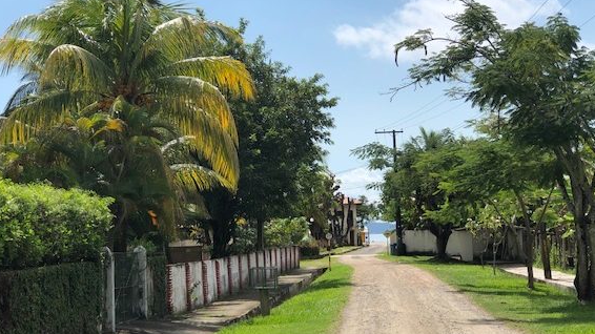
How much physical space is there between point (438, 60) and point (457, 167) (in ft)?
11.8

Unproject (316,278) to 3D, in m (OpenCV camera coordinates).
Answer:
(1.00, 5.78, 37.24)

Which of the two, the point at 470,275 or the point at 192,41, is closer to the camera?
the point at 192,41

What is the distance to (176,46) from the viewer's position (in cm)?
1799

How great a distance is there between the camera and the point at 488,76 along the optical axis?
672 inches

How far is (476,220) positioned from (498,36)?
79.2ft

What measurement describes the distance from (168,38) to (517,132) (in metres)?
8.70

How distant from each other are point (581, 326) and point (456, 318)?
10.3ft

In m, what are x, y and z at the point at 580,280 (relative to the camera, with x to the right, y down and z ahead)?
(7.32, 2.95, 18.62)

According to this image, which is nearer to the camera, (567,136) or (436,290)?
(567,136)

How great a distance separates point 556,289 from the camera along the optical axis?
24340 millimetres

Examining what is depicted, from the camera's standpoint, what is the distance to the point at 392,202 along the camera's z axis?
52820 millimetres

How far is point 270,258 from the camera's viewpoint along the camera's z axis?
37.1m

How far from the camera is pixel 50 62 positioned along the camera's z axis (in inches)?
610

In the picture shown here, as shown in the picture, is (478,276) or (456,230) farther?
(456,230)

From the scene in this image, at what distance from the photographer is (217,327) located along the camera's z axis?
56.3ft

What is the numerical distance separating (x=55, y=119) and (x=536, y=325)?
11.6 m

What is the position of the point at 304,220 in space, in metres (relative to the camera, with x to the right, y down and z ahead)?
(0.62, 4.84, 65.70)

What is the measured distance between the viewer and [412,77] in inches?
763

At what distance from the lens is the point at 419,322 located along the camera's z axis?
1566 centimetres

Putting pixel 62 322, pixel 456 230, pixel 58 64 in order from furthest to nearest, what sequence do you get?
pixel 456 230, pixel 58 64, pixel 62 322

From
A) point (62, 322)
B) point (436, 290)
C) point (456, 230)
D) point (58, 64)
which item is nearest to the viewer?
point (62, 322)

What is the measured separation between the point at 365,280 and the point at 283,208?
4758 mm
